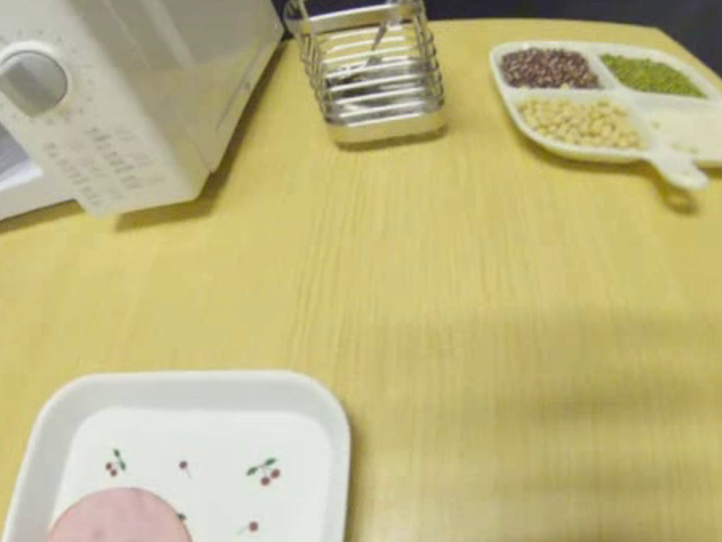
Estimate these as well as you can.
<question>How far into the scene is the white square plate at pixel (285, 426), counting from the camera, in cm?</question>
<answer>19.4 cm.</answer>
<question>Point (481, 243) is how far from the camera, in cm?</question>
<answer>24.3 cm.</answer>
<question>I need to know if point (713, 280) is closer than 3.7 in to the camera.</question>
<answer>No.</answer>
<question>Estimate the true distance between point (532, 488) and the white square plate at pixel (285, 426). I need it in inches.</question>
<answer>4.0 in.</answer>
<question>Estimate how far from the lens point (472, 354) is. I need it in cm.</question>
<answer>20.3 cm.</answer>
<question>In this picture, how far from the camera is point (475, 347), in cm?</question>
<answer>20.5 cm.</answer>
